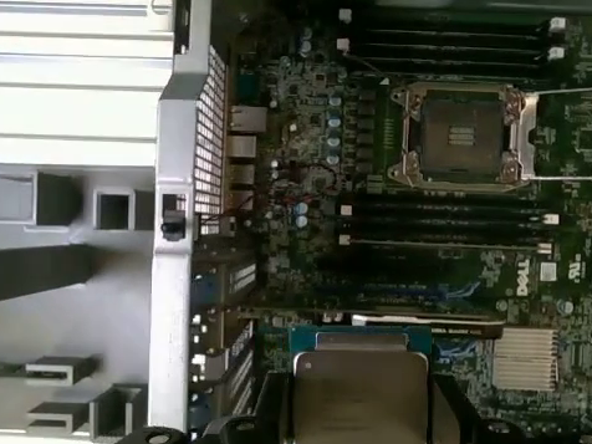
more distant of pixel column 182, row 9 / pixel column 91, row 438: Pixel column 91, row 438.
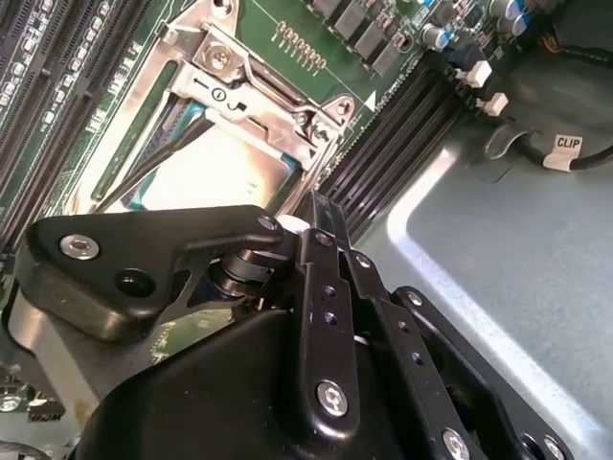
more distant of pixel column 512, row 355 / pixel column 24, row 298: Pixel column 512, row 355.
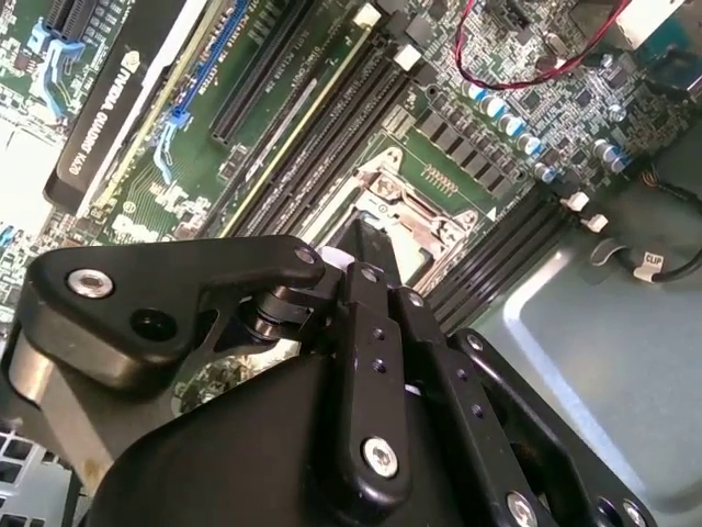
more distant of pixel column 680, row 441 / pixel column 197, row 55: Pixel column 680, row 441.
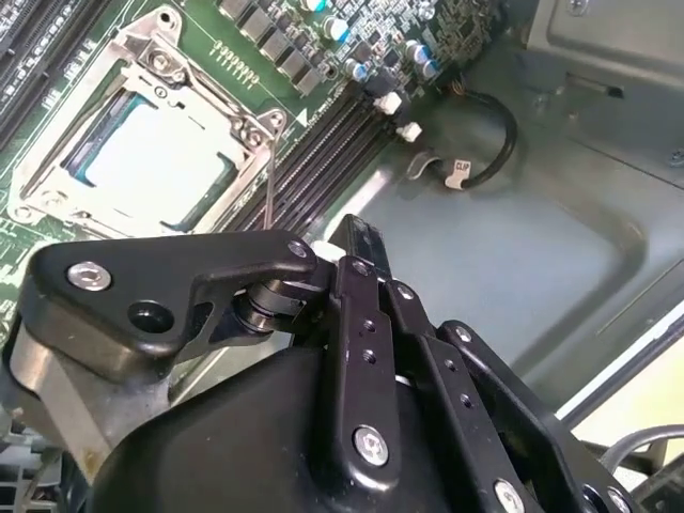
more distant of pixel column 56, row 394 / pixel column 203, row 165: Pixel column 203, row 165.
